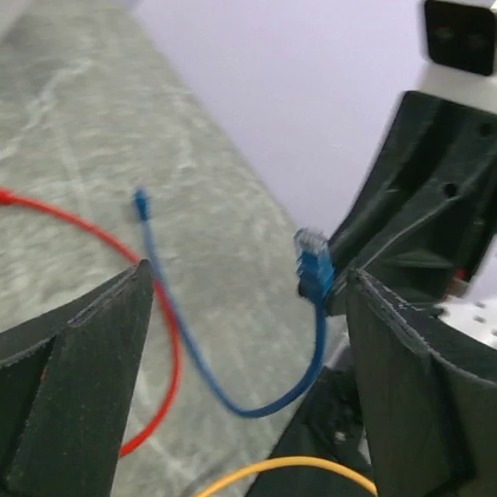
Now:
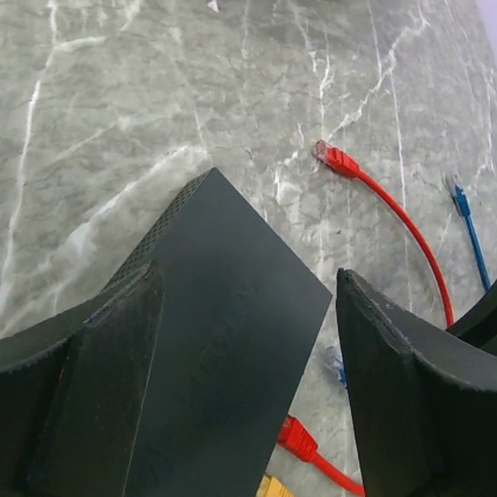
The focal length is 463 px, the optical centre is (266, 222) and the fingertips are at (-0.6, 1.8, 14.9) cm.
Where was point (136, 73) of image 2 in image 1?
out of view
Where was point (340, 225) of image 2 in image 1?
[4, 248]
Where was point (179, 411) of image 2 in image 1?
out of view
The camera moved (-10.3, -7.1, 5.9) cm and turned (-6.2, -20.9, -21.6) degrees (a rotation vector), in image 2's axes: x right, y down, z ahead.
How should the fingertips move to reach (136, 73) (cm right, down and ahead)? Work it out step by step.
In image 1: out of view, so can't triangulate
Estimated depth ≈ 24.1 cm
Right of the camera = (x - centre x) × depth / focal length = (136 - 266) × 24.1 / 463 = -6.8 cm
Down from the camera = (y - centre y) × depth / focal length = (73 - 222) × 24.1 / 463 = -7.8 cm
Offset = (right, down, depth) - fingertips = (-6.8, -7.8, 24.1) - (-0.6, 1.8, 14.9) = (-6.2, -9.6, 9.2) cm
Would closing now pinch that exact spot? no
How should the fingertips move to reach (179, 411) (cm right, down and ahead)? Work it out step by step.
In image 1: out of view, so can't triangulate
Estimated depth ≈ 17.8 cm
Right of the camera = (x - centre x) × depth / focal length = (179 - 266) × 17.8 / 463 = -3.3 cm
Down from the camera = (y - centre y) × depth / focal length = (411 - 222) × 17.8 / 463 = 7.3 cm
Offset = (right, down, depth) - fingertips = (-3.3, 7.3, 17.8) - (-0.6, 1.8, 14.9) = (-2.7, 5.5, 2.9) cm
Would closing now pinch that exact spot? no
